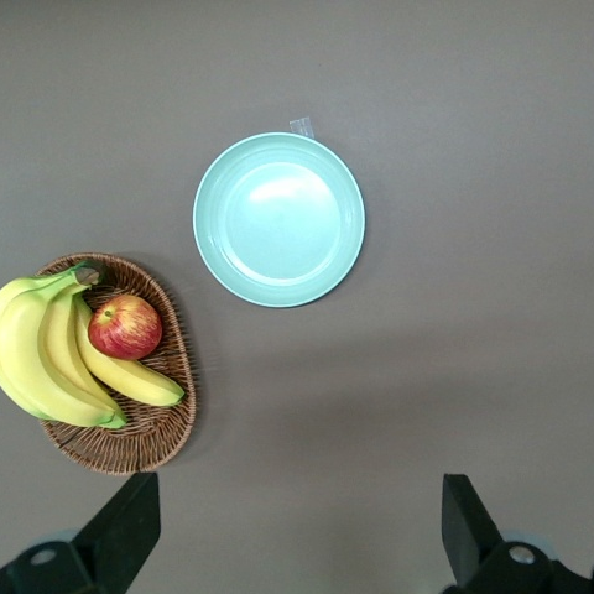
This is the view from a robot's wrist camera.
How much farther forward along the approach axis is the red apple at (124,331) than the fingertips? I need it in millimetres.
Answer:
About 362 millimetres.
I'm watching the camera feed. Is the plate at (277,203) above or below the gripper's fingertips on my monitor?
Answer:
Above.
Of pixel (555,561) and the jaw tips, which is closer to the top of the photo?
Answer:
The jaw tips.
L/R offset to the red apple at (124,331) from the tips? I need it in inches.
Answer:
8.7 inches to the left.
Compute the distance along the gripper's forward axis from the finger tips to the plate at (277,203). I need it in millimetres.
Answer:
About 414 millimetres.
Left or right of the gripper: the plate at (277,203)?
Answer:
Left.
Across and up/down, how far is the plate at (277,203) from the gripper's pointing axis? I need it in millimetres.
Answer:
55 millimetres to the left, 143 millimetres up.
